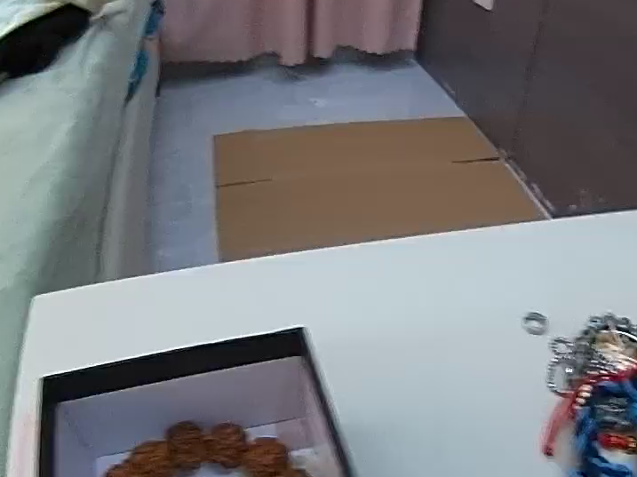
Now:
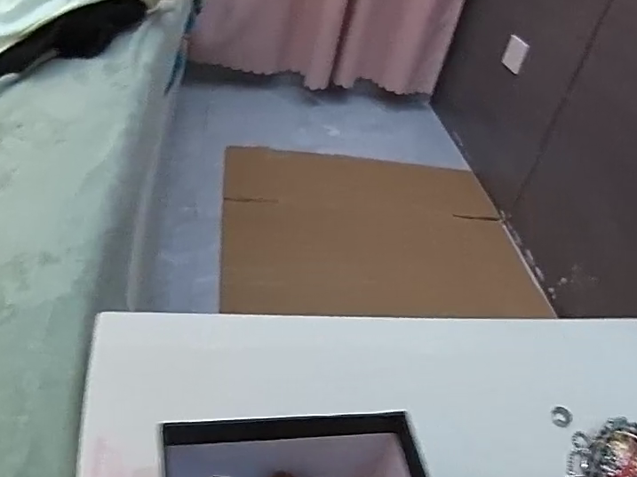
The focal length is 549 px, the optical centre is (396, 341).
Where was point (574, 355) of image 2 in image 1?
[549, 256]
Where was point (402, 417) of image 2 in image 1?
[301, 335]
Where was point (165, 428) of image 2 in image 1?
[47, 381]
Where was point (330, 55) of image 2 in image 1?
[302, 29]
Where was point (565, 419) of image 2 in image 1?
[540, 325]
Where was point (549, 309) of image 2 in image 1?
hidden
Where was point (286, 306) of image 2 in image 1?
hidden
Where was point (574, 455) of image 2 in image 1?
[555, 364]
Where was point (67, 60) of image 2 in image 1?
[16, 79]
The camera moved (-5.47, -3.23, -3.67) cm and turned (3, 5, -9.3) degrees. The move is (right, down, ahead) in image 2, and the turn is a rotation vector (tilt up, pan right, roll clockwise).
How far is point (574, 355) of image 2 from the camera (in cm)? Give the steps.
Same point in image 1: (549, 256)
Lens distortion: too large to triangulate
Depth ≈ 38.3 cm
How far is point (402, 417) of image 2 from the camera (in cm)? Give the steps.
Same point in image 1: (301, 335)
Lens distortion: small
Without the rotation = (301, 335) rotated by (-3, -5, 9.3) degrees = (251, 344)
Parallax in x = 251 − 402 = -151 px
Pixels from centre = 251 − 396 = -145 px
Depth = (focal length × move right − pixels from centre × move ahead) ÷ parallax = (549 × (-5.47) − (-145) × (-3.67)) ÷ (-151) = (-3003.03 − 532.15) ÷ (-151) = -3535.18 ÷ (-151) = 23.4 cm
